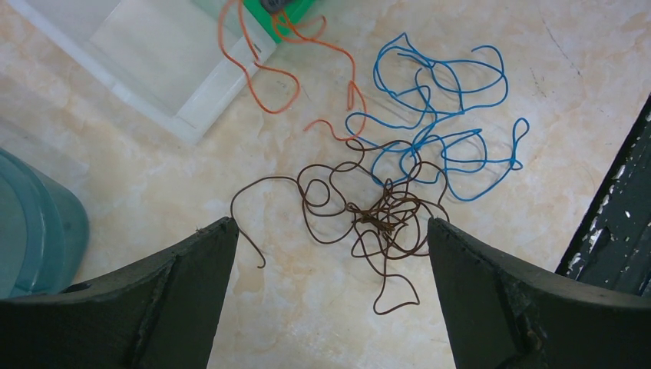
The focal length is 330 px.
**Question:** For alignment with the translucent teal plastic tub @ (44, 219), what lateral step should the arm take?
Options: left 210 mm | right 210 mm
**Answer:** left 210 mm

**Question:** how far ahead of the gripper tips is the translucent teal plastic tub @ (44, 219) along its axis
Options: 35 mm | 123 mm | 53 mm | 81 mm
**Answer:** 53 mm

